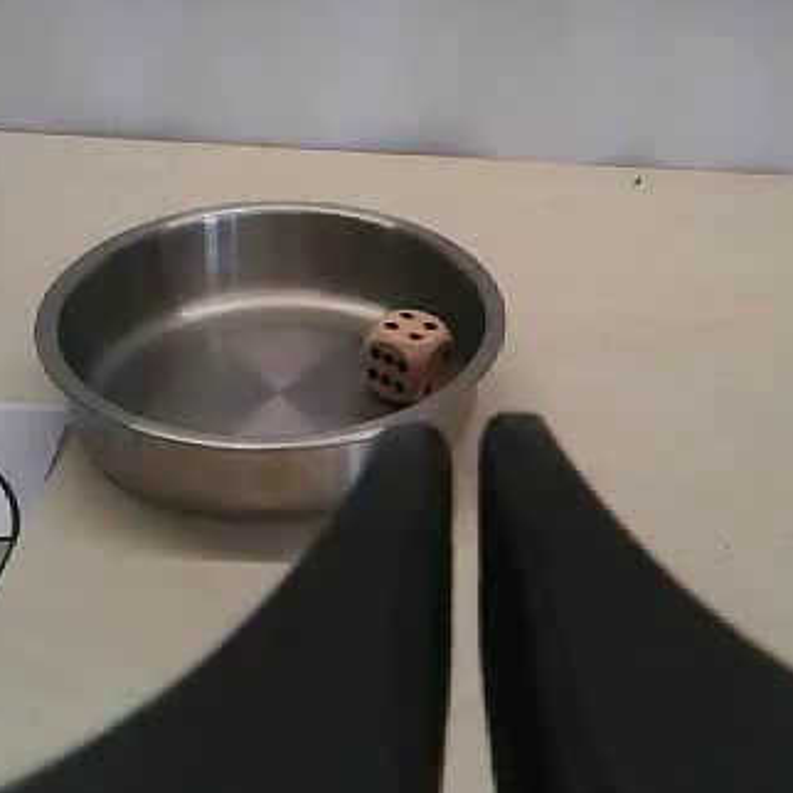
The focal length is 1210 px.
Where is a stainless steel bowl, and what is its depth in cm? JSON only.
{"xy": [203, 336], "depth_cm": 52.3}
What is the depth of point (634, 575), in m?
0.084
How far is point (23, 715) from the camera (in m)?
0.352
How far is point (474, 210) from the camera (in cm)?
65.2
